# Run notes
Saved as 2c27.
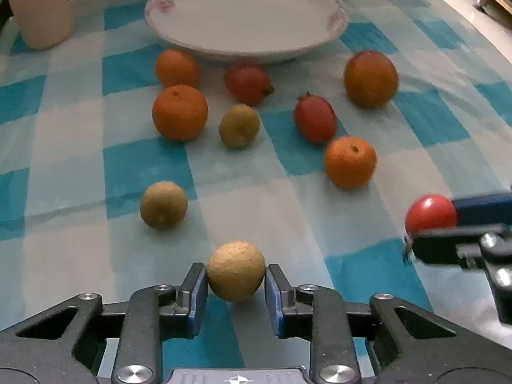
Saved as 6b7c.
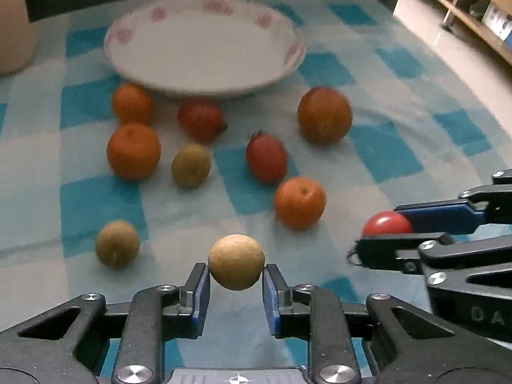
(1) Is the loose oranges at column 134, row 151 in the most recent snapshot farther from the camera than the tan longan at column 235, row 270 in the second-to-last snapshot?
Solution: Yes.
